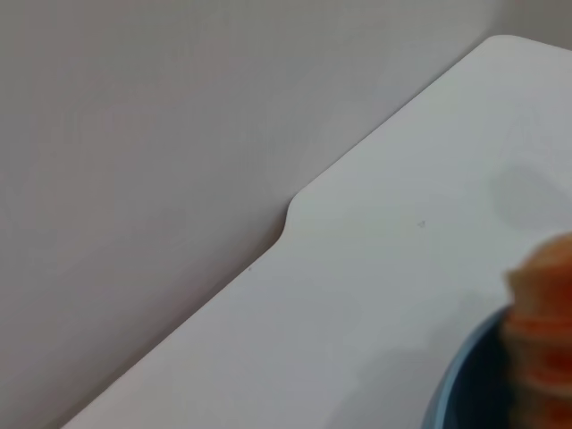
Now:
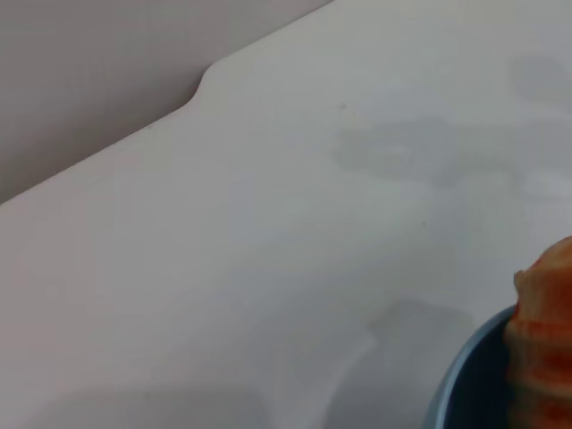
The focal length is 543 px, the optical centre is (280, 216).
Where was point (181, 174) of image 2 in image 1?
[284, 315]
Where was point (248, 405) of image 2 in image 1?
out of view
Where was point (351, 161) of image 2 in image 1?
[438, 282]
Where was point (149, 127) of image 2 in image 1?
[248, 270]
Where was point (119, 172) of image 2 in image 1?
[229, 320]
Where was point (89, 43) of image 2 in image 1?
[196, 212]
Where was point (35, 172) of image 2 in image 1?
[156, 326]
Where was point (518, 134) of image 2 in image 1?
out of view
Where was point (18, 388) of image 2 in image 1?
out of view
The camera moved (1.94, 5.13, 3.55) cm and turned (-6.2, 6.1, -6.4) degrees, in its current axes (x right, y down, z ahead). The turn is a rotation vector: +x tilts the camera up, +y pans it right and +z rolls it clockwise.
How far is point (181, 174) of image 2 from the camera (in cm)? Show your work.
Same point in image 1: (284, 315)
Lens distortion: small
Without the rotation = (284, 315) rotated by (6.2, -6.1, 6.4) degrees = (219, 252)
Disparity in y = 252 - 174 = 78 px
Pixels from centre = 252 - 216 = 36 px
Depth = (focal length · move down - pixels from centre · move ahead) / disparity = (543 · 5.13 - 36 · 3.55) / 78 = (2785.59 - 127.8) / 78 = 2657.79 / 78 = 34.1 cm
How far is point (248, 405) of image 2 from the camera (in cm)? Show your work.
Same point in image 1: out of view, so can't triangulate
Depth ≈ 25.3 cm
